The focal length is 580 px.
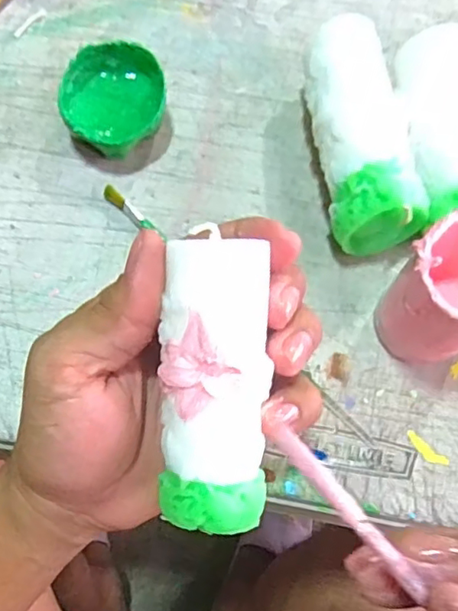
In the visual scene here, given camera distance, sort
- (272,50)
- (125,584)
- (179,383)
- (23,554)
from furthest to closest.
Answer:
(125,584) → (272,50) → (23,554) → (179,383)

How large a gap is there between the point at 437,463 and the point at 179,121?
8.86 inches

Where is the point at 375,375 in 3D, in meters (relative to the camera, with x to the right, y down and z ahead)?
(0.071, 0.036, 0.300)

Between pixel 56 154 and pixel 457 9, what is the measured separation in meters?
0.245

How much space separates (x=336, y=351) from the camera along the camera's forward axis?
0.992ft

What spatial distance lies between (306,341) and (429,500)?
0.372 ft

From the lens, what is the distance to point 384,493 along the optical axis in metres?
0.279

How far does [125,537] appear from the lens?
93.0 cm

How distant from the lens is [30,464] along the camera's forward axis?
0.684 feet

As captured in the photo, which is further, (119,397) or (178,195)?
(178,195)

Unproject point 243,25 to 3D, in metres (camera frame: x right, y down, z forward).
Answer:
(0.005, -0.156, 0.375)

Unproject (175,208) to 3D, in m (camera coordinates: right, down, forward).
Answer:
(-0.030, -0.049, 0.323)

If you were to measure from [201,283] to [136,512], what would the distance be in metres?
0.106

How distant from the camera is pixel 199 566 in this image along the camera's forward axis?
920 mm

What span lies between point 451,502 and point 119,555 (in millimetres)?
777

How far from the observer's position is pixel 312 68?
325 mm

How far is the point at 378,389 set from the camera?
29.7 centimetres

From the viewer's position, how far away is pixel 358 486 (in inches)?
10.98

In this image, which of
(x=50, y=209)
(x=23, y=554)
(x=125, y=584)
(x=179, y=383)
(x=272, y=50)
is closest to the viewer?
(x=179, y=383)

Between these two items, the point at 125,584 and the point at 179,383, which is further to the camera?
the point at 125,584

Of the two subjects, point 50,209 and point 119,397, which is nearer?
point 119,397

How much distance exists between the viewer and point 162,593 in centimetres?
90.0

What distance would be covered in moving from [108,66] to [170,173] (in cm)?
6.2
